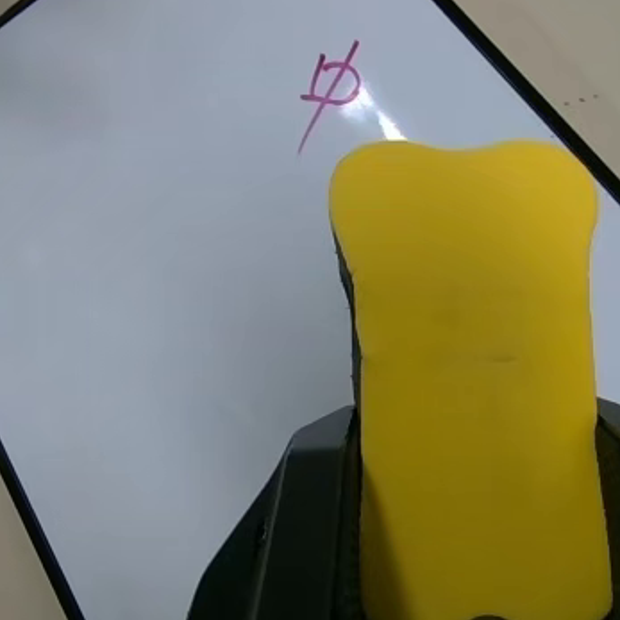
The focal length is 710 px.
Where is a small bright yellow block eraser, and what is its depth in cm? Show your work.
Pixel: (465, 245)
Opposite edges: (461, 150), (477, 618)
Apparent size = sqrt((477 - 461)^2 + (618 - 150)^2) = 468 px
Physical size ≈ 6.1 cm
Depth = focal length * physical size / apparent size = 710 * 6.1 / 468 = 9.3 cm
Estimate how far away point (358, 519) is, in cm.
8.3
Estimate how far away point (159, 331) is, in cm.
21.2
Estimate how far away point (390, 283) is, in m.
0.09
